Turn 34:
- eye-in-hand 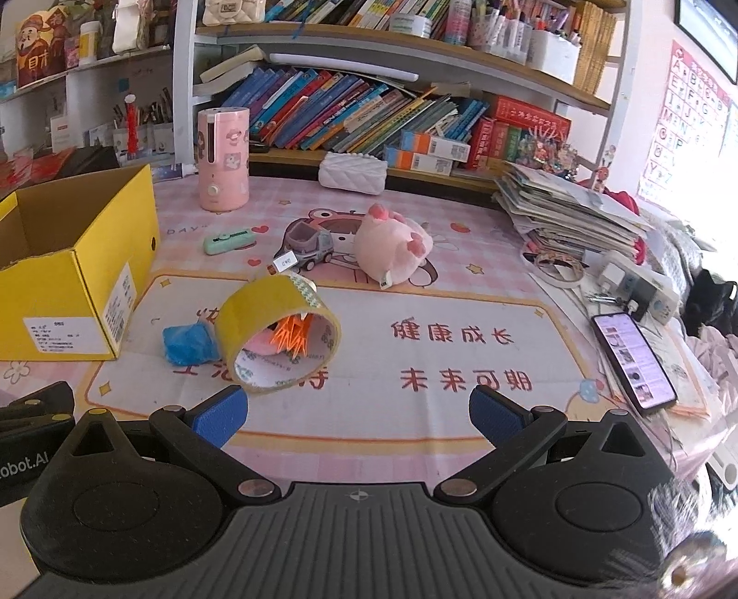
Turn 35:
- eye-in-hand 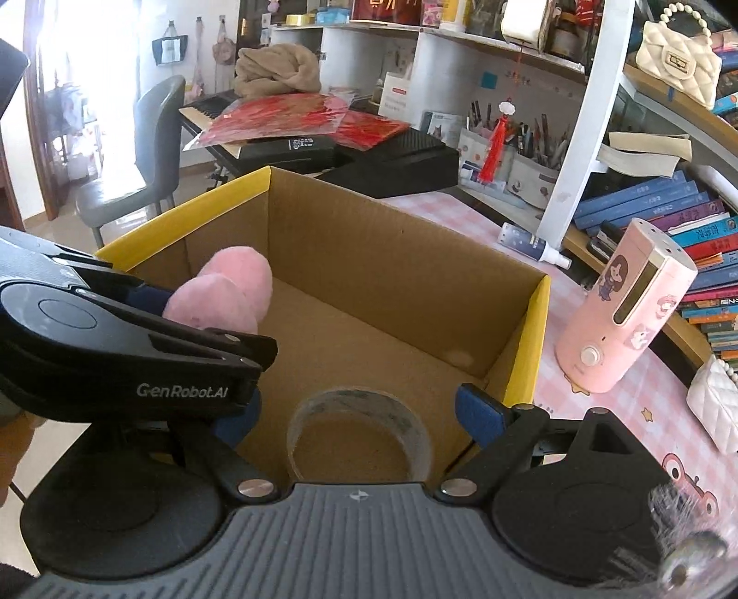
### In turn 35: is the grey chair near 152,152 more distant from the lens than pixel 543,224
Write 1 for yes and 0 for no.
1

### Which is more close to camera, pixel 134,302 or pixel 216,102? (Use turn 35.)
pixel 134,302

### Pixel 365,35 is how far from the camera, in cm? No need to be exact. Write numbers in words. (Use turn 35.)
eighty-two centimetres

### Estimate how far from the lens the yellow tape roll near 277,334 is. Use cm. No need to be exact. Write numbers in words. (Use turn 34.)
twenty-five centimetres

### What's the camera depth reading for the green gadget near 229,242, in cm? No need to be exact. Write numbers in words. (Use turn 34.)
forty-one centimetres

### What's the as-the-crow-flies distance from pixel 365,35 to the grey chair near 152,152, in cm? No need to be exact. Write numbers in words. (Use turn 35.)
eighty-seven centimetres

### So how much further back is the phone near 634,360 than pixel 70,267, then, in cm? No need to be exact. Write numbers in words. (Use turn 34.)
thirteen centimetres

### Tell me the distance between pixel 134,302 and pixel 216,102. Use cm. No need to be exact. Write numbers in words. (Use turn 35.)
one hundred six centimetres

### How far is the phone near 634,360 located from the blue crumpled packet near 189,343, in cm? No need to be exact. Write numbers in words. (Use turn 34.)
forty-nine centimetres

